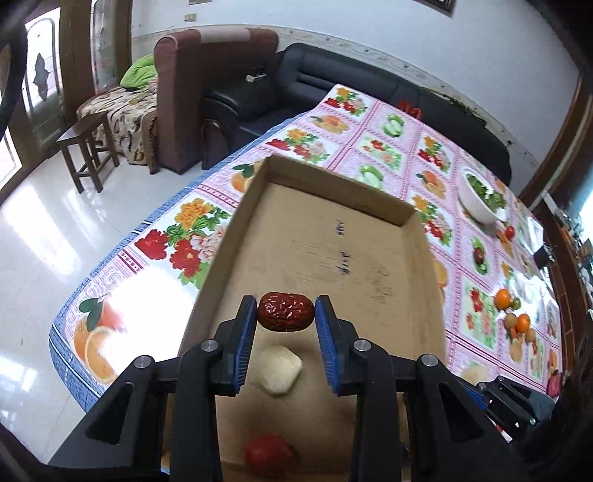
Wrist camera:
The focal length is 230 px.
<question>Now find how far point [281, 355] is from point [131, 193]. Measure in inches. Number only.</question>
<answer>60.8</answer>
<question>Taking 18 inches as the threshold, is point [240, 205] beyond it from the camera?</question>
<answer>No.</answer>
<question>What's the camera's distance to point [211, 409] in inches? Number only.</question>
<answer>2.1</answer>
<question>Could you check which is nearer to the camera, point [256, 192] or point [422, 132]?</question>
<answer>point [256, 192]</answer>
